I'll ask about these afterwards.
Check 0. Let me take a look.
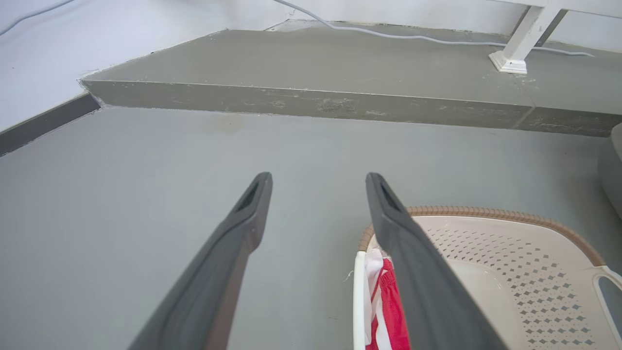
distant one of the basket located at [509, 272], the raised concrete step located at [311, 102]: raised concrete step
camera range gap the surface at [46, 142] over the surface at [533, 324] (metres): 0.20
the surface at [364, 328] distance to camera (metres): 0.20
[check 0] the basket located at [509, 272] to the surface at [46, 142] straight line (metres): 0.95
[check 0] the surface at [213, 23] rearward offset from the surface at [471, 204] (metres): 0.18
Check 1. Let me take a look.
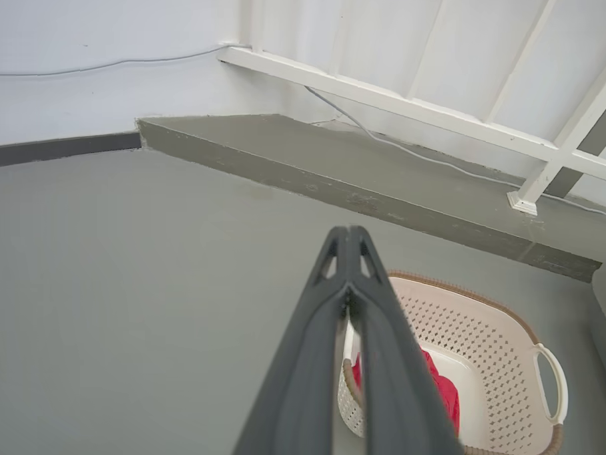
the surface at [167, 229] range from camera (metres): 0.68
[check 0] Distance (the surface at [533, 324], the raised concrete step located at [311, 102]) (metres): 0.52
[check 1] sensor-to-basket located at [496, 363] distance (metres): 0.51
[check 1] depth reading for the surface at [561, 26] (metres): 0.61
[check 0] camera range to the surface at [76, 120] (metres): 0.55
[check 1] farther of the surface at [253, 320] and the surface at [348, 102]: surface at [348, 102]
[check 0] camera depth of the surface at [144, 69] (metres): 0.53
